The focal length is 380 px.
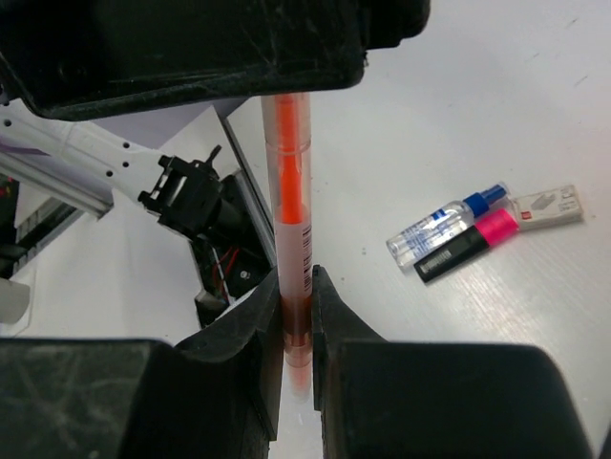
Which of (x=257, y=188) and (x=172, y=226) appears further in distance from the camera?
(x=257, y=188)

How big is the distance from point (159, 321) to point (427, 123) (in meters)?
0.460

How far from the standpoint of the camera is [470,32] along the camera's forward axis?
493 mm

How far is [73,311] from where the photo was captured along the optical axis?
0.657 meters

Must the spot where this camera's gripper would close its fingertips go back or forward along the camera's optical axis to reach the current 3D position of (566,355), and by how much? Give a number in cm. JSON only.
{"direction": "forward", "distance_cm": 15.6}

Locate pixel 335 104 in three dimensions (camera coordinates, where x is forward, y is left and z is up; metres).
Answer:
(0.557, -0.032, 0.181)

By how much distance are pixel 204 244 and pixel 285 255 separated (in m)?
0.482

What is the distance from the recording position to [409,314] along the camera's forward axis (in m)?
0.380

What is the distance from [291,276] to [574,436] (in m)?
0.081

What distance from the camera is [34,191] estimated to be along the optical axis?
0.958 metres

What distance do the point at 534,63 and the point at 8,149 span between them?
76.1 cm

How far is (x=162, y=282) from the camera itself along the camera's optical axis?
57.6 centimetres

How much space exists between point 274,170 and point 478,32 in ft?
1.701

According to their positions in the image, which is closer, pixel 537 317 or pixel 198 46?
pixel 198 46

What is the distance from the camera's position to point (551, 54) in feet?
1.387

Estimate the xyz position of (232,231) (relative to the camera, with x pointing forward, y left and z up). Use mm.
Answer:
(503, 109, -7)

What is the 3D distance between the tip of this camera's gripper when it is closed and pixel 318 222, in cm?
33.6

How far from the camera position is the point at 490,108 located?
43.2cm

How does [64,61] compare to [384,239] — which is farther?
[384,239]

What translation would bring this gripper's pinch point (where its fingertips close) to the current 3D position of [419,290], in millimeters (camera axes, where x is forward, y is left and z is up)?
(236, -115, -46)

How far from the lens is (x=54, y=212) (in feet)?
2.806

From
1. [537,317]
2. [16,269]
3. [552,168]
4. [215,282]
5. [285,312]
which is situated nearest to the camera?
[285,312]

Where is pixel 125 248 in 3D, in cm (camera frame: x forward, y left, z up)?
(66.0, 33.4, -3.8)

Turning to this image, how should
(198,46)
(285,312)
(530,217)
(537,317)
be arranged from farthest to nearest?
1. (530,217)
2. (537,317)
3. (285,312)
4. (198,46)

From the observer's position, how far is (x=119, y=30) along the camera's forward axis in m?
0.067

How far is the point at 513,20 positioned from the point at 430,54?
0.104 meters

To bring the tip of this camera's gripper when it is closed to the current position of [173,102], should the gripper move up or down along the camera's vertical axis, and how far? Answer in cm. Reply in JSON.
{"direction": "up", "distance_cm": 4.3}
